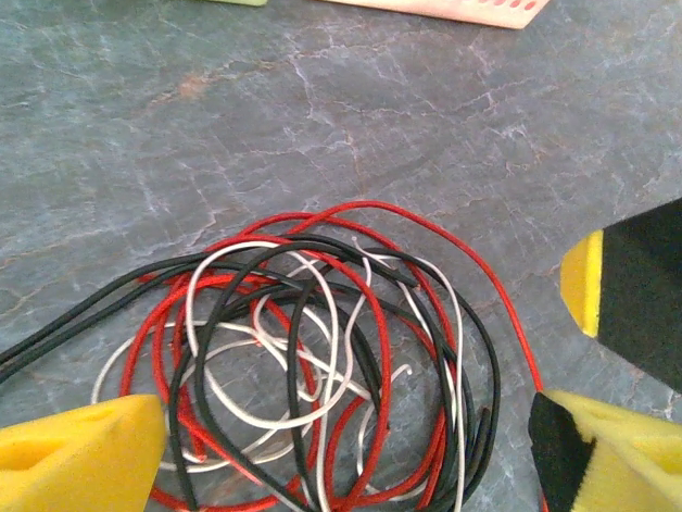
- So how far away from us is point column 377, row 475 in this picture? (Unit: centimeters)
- It's roughly 17.0 centimeters from the lens.
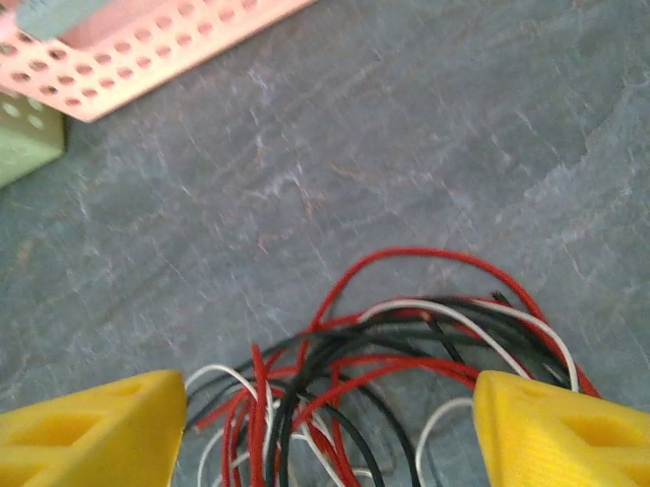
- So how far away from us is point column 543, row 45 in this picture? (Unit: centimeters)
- It's roughly 17.6 centimeters from the lens.
